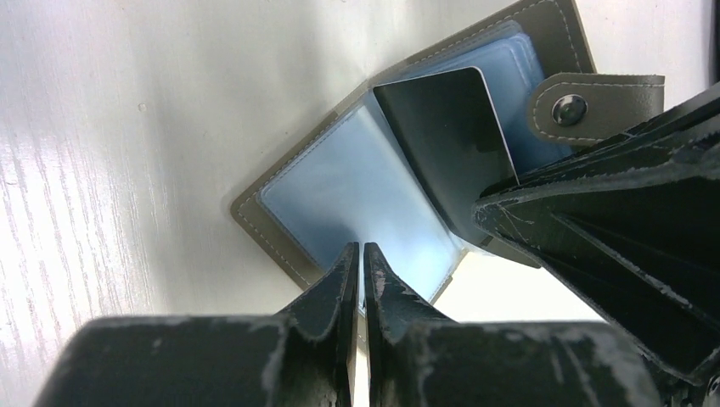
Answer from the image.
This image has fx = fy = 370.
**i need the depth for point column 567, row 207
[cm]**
roughly 10.8 centimetres

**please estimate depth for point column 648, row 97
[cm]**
roughly 10.3 centimetres

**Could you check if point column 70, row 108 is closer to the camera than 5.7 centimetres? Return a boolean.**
false

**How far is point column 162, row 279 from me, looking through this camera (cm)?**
roughly 12.3 centimetres

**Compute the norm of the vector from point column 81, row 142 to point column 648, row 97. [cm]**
roughly 16.6 centimetres

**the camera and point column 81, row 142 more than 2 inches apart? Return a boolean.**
true

